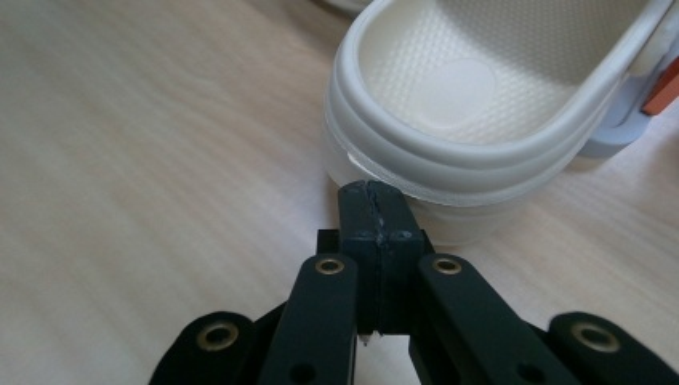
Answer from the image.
Of the point at column 157, row 141 and the point at column 452, row 188, nearest the camera position is the point at column 452, row 188.
The point at column 122, row 37 appears at a camera distance of 20 centimetres.
From the lens, the point at column 112, row 140 is about 17 centimetres away.
The Euclidean distance from the point at column 636, row 103 to the point at column 157, row 141 measures 24 centimetres.
Of the point at column 250, row 119 and the point at column 417, row 89, the one nearer the lens is the point at column 417, row 89.
Seen from the camera, the point at column 636, row 103 lies at a depth of 17 centimetres.
